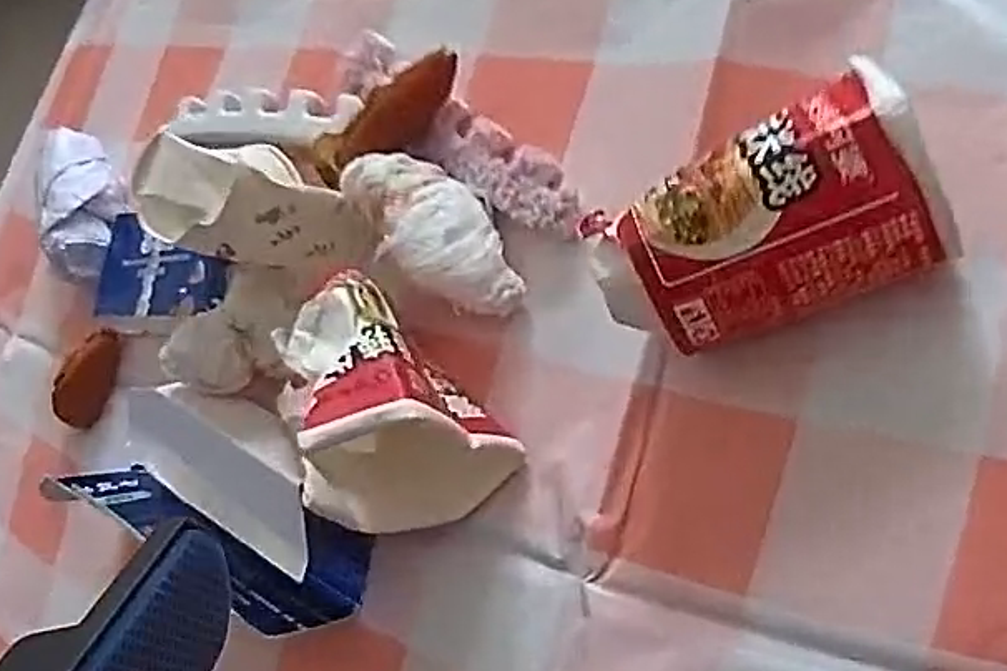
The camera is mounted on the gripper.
The physical length of the red noodle cup @ (820, 206) comes to roughly ten centimetres.
The width across the red noodle cup @ (820, 206) works out to five centimetres.
